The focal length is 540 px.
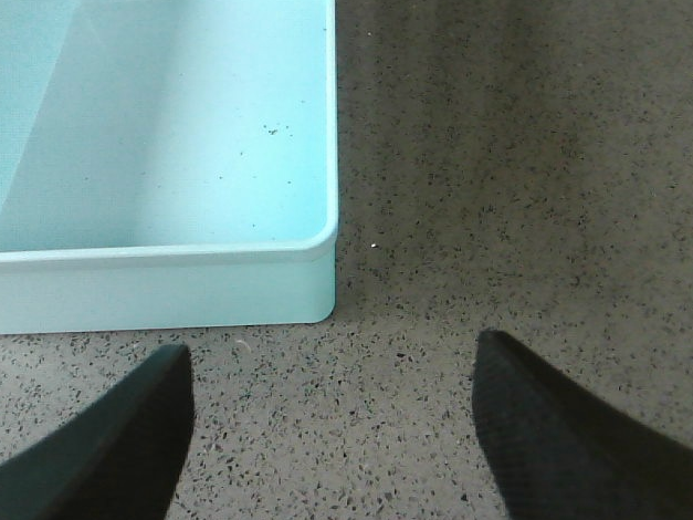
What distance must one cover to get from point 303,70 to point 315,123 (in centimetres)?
5.4

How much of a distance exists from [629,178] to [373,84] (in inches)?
7.23

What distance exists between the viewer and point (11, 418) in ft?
0.967

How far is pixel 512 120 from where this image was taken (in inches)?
14.45

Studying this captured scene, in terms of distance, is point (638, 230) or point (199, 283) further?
point (638, 230)

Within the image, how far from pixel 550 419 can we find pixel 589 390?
0.731 feet

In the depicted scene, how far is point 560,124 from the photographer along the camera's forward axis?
0.362 meters

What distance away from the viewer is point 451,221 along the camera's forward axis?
333 millimetres

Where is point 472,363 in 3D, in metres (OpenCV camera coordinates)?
(0.066, 0.054, 0.289)

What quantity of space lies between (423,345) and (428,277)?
1.64 inches

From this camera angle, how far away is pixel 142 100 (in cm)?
39.8

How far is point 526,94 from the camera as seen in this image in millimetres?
377

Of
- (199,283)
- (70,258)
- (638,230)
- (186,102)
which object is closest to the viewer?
(70,258)

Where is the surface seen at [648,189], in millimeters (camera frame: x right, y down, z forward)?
(185, -43, 333)

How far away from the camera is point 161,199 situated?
354mm

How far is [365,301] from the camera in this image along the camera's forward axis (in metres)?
0.312

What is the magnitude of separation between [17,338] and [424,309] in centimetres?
23.4

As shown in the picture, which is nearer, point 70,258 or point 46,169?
point 70,258

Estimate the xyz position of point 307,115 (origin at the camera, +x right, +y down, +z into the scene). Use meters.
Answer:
(-0.027, -0.102, 0.379)

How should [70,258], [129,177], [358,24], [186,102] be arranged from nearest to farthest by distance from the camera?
[70,258] → [129,177] → [186,102] → [358,24]

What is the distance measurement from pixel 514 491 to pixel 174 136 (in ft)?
1.130

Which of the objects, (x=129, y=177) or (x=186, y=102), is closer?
(x=129, y=177)

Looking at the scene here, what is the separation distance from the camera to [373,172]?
355 mm
